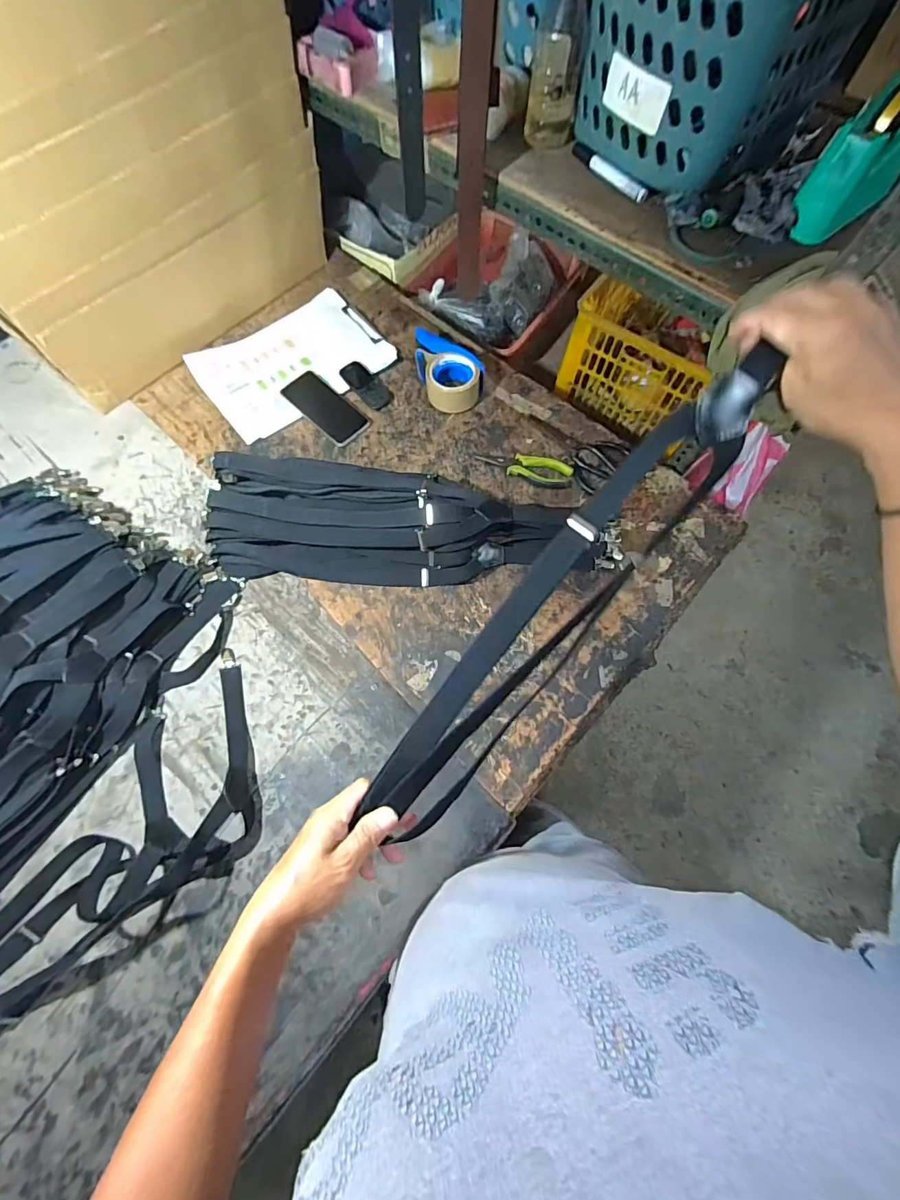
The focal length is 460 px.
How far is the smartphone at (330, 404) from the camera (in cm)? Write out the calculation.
Opposite edges: (294, 380), (358, 436)
Actual span parallel to the image plane: about 15.4 cm
Span in the image = sqrt((358 - 294)^2 + (436 - 380)^2) = 85 px
Depth = focal length * actual span / span in the image = 460 * 15.4 / 85 = 83.3 cm
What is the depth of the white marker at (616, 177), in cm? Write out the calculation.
Opposite edges: (572, 149), (647, 200)
Actual span parallel to the image plane: about 12.3 cm
Span in the image = sqrt((647 - 572)^2 + (200 - 149)^2) = 91 px
Depth = focal length * actual span / span in the image = 460 * 12.3 / 91 = 62.2 cm
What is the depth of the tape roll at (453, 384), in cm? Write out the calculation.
Opposite edges: (453, 353), (453, 415)
Actual span parallel to the image plane: about 11.3 cm
Span in the image = 415 - 353 = 62 px
Depth = focal length * actual span / span in the image = 460 * 11.3 / 62 = 83.8 cm
